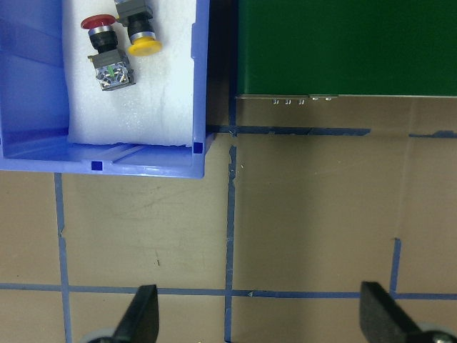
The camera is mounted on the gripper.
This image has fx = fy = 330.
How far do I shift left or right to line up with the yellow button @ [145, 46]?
Close to 0.109 metres to the left.

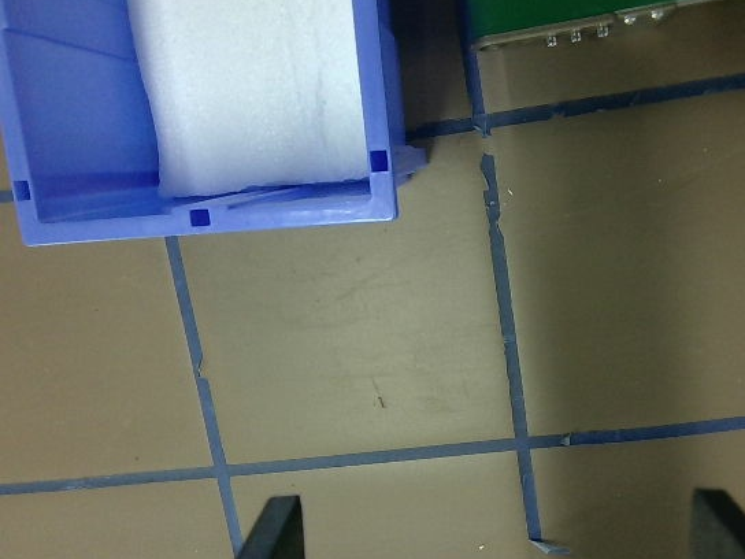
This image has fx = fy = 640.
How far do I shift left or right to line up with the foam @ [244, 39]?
Close to 0.138 metres to the left.

